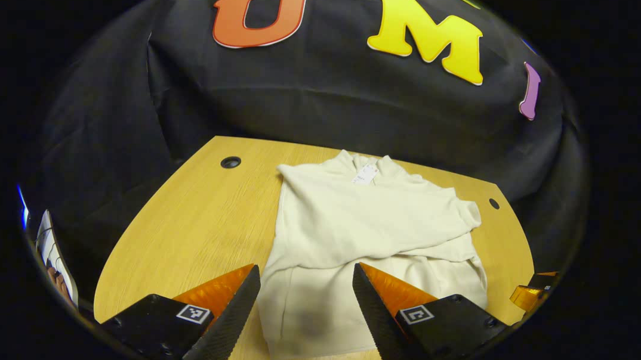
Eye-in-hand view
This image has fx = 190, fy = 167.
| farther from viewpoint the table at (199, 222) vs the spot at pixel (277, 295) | the table at (199, 222) |
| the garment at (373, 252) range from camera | 27 centimeters |
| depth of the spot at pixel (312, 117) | 49 centimeters |
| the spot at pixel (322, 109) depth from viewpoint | 48 centimeters |
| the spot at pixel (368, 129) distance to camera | 50 centimeters |
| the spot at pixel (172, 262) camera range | 21 centimeters |
